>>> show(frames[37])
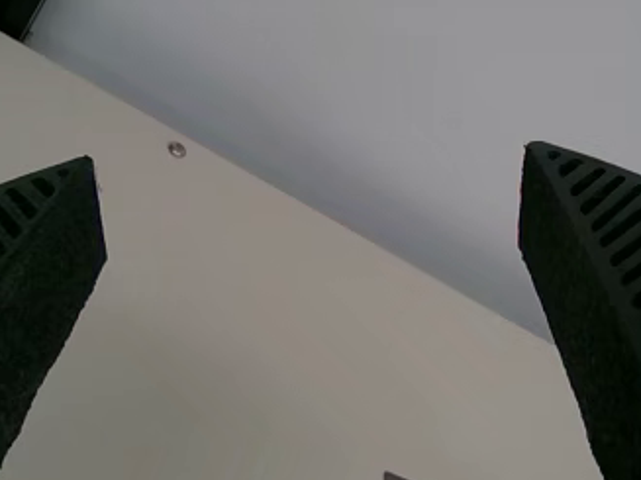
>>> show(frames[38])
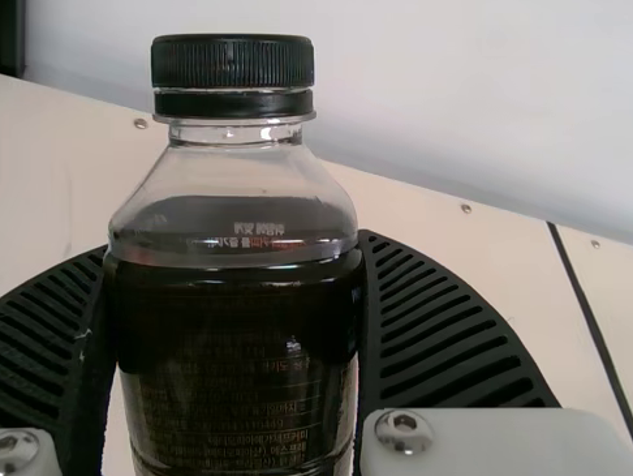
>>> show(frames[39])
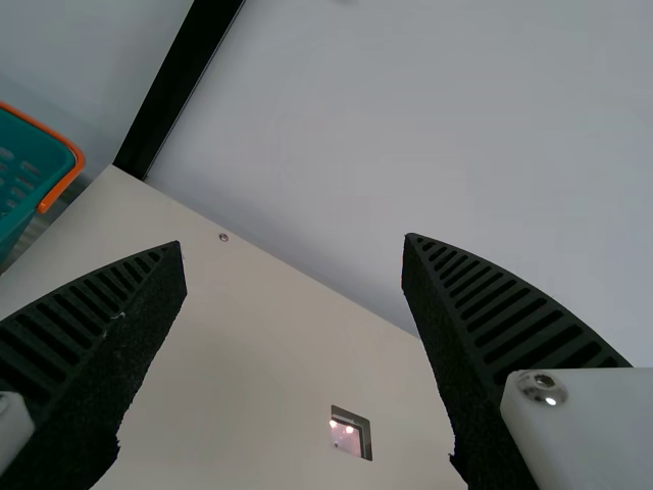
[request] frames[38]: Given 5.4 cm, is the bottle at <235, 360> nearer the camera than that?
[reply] No.
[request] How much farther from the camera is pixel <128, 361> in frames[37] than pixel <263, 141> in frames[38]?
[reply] 32.2 cm.
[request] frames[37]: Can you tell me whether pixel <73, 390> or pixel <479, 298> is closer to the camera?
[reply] Pixel <73, 390>.
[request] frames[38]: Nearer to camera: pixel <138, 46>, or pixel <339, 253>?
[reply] Pixel <339, 253>.
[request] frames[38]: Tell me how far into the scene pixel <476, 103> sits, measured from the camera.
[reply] Approximately 64.4 cm.
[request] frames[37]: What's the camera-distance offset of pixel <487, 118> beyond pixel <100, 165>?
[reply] Approximately 10.0 cm.
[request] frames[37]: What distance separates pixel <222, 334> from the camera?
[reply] Approximately 48.1 cm.
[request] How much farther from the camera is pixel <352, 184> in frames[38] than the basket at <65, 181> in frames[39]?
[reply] 27.3 cm.
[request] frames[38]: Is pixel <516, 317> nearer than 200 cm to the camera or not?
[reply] Yes.
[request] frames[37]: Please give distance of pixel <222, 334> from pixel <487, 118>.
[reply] Approximately 27.2 cm.
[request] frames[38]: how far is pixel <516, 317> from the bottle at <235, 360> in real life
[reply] Approximately 60.4 cm.
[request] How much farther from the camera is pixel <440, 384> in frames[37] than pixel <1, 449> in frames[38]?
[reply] 51.2 cm.
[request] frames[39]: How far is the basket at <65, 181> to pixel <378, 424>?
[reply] Approximately 44.2 cm.
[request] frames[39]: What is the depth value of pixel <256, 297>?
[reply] Approximately 51.2 cm.
